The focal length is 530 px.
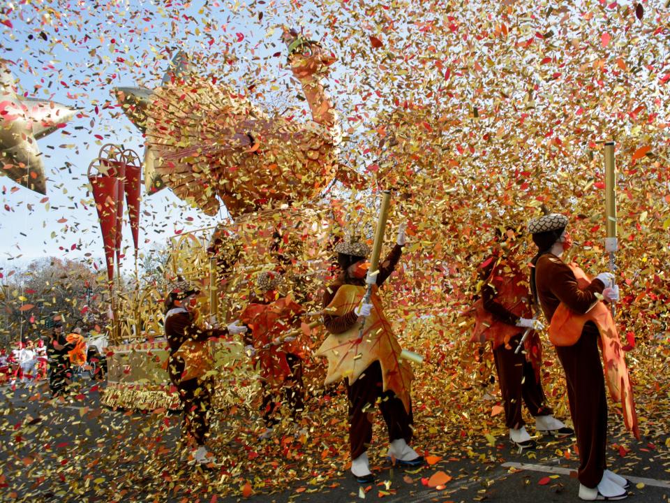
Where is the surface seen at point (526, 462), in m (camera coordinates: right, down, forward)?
(1.54, 1.70, 4.28)

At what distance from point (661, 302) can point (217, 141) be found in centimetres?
451

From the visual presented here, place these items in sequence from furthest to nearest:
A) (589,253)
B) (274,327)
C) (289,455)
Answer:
(274,327) → (289,455) → (589,253)

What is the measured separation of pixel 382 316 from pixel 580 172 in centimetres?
211

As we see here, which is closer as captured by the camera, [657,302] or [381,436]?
[657,302]

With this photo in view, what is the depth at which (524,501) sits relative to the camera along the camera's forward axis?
11.5ft

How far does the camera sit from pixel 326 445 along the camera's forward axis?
529 cm

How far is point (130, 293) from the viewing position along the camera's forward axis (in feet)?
27.8

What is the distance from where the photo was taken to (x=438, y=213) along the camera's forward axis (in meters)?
4.60

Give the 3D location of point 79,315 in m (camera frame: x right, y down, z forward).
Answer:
(-3.16, 0.79, 6.59)

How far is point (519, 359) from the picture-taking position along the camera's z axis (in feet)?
15.9

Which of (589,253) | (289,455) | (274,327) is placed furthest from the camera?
(274,327)

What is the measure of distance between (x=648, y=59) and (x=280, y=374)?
15.2ft

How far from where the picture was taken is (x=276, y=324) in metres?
6.13

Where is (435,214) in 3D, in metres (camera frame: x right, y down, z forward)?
(0.87, -0.32, 4.61)

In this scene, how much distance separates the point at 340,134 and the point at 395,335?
2.84 m

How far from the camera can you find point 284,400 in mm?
6105

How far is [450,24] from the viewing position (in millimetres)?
4750

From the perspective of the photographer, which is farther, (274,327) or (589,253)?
(274,327)

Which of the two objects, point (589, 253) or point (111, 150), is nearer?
point (589, 253)

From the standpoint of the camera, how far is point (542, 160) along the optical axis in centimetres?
460

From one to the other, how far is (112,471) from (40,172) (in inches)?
155

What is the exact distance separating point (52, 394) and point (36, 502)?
1514 mm
